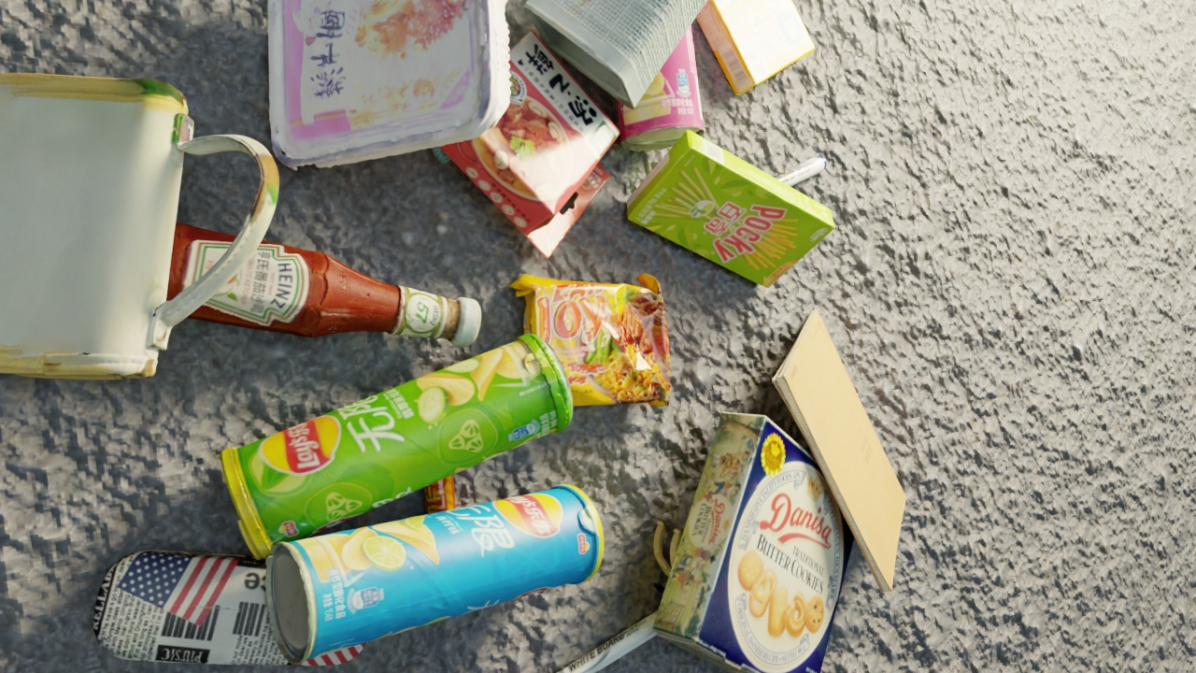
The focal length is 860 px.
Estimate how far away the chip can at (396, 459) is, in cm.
55.6
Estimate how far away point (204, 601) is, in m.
0.507
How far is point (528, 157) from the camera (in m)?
0.615
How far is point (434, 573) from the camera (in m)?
0.518
